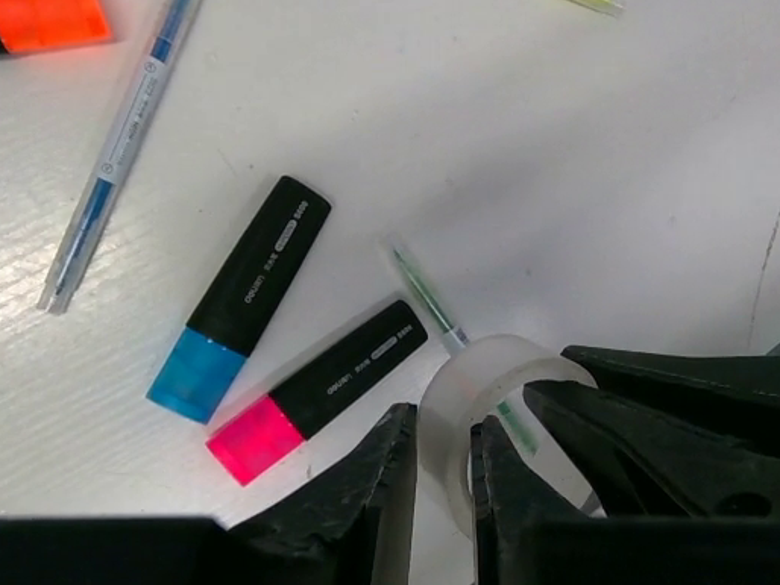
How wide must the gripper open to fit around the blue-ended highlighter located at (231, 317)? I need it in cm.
2.6 cm
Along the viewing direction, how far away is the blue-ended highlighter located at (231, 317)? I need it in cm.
23.4 cm
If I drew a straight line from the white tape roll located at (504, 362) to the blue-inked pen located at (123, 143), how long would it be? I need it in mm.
176 mm
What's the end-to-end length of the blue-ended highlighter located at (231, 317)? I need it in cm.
10.3 cm
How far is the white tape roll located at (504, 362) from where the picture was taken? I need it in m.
0.147 m
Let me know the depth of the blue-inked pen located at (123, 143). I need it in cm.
22.1 cm
